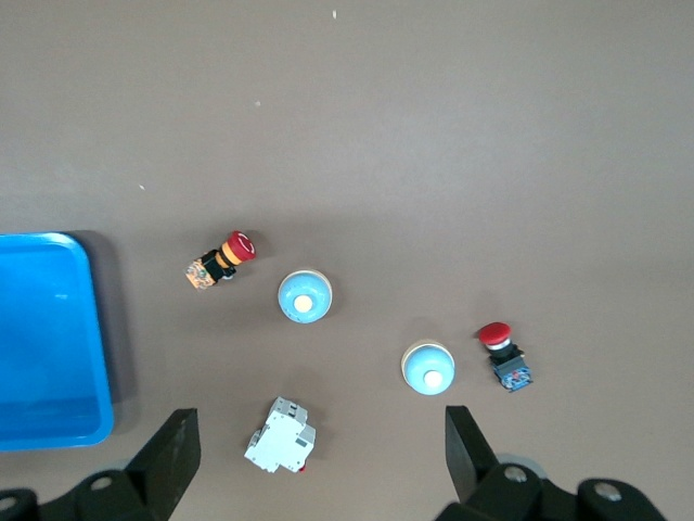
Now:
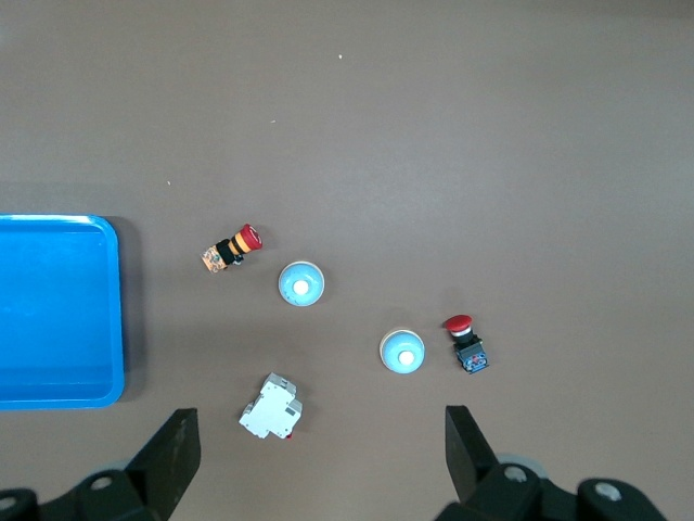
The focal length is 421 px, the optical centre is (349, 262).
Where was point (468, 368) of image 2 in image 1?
[508, 386]
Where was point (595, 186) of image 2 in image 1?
[663, 156]
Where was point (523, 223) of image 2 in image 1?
[571, 208]
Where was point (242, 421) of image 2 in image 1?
[248, 455]
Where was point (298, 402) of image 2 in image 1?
[311, 429]
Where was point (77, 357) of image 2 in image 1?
[60, 391]
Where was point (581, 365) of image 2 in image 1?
[645, 374]
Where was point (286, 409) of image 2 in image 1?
[297, 440]
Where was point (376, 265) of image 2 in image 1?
[393, 269]
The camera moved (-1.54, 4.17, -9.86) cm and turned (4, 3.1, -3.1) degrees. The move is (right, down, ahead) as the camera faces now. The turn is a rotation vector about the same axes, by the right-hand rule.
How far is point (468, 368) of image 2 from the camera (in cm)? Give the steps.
Match in image 1: (508, 386)
Lens distortion: small
With the camera's turn undone = (508, 386) rotated by (-4, -3.1, 3.1) degrees = (478, 424)
Disparity in y = 424 − 368 = 56 px
Pixels from centre = 424 − 262 = 162 px
Depth = (focal length × move down − pixels from centre × move ahead) / disparity = (421 × 4.17 − 162 × (-9.86)) / 56 = (1755.57 − (-1597.32)) / 56 = 3352.89 / 56 = 59.9 cm
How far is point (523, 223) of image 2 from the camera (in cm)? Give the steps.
Match in image 1: (571, 208)
Lens distortion: small
With the camera's turn undone = (571, 208) rotated by (-4, -3.1, 3.1) degrees = (543, 250)
Disparity in y = 250 − 223 = 27 px
Pixels from centre = 250 − 262 = -12 px
Depth = (focal length × move down − pixels from centre × move ahead) / disparity = (421 × 4.17 − (-12) × (-9.86)) / 27 = (1755.57 − 118.32) / 27 = 1637.25 / 27 = 60.6 cm
